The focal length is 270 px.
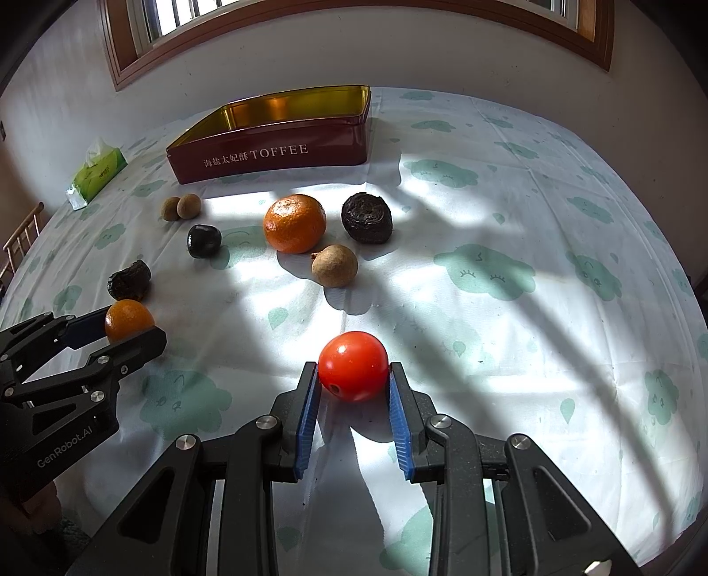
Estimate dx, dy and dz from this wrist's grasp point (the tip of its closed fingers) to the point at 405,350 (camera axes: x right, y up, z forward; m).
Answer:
(0.026, 0.011, 0.006)

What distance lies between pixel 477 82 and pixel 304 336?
0.717 metres

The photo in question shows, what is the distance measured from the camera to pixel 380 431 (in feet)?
0.371

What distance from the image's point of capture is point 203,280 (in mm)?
171

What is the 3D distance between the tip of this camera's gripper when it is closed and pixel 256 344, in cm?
5.6

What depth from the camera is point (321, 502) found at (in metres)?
0.095

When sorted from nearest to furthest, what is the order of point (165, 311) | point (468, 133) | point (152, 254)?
1. point (165, 311)
2. point (152, 254)
3. point (468, 133)

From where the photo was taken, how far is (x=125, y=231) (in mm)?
224

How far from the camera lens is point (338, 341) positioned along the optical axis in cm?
11.3

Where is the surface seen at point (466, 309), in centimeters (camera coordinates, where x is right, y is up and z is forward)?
(6.5, -0.5, 14.7)

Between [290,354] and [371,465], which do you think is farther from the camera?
[290,354]

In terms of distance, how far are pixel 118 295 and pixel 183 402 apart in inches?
3.96

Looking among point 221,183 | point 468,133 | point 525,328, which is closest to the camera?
point 525,328

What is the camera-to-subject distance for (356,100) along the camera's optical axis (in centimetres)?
31.7

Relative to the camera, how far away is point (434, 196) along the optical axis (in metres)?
0.208

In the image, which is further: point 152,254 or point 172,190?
point 172,190

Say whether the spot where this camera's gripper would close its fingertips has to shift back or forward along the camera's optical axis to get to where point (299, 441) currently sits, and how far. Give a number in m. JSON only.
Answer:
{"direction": "back", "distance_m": 0.059}

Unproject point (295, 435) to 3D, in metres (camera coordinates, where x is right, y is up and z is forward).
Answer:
(-0.017, -0.039, 0.071)

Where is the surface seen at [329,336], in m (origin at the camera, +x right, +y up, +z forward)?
(-0.012, -0.019, 0.142)

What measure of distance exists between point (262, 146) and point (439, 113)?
29.6 cm

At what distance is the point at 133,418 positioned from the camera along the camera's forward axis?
114 millimetres

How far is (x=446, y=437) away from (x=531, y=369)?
0.089 meters

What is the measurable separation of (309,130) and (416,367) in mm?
218

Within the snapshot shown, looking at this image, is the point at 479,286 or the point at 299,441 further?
the point at 479,286

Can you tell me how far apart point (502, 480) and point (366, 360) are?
0.068 meters

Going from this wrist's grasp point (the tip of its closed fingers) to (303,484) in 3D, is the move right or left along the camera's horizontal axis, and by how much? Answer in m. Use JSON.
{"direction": "left", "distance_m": 0.023}

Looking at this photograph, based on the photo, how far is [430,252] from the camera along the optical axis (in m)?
0.172
